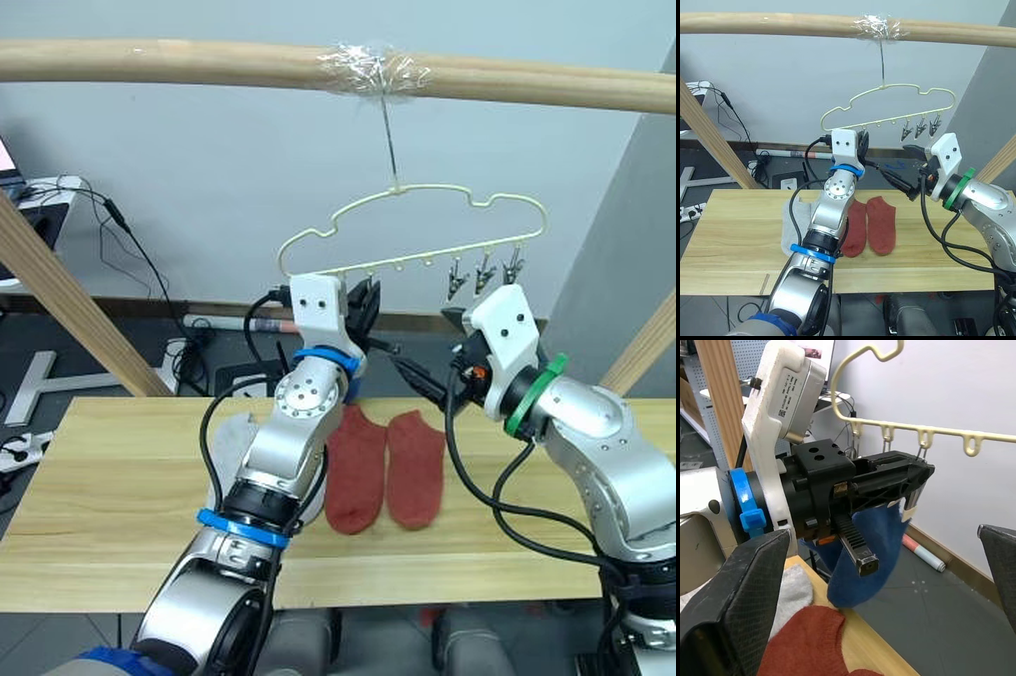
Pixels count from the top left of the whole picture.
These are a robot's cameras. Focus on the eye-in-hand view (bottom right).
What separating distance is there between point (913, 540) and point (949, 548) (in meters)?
0.165

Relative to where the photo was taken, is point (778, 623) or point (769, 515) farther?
point (778, 623)

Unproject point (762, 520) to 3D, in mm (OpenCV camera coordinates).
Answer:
(-46, 7, 148)

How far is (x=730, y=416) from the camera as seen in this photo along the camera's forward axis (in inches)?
18.54

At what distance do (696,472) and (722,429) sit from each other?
0.354 metres

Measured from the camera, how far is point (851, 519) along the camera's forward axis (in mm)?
178

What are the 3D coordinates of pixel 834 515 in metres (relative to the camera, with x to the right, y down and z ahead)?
(-0.009, 0.005, 0.178)

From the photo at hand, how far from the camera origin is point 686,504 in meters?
0.137

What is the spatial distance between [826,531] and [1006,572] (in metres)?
0.114

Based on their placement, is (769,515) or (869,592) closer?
(769,515)

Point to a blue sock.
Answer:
[879,539]

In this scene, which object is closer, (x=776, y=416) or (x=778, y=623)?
(x=776, y=416)

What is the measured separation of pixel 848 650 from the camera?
0.329m

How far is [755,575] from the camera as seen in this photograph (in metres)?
0.074

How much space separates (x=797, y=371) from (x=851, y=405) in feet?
3.492

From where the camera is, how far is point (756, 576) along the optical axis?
0.246 feet

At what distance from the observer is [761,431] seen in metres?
0.142

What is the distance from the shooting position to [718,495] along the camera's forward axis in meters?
0.143
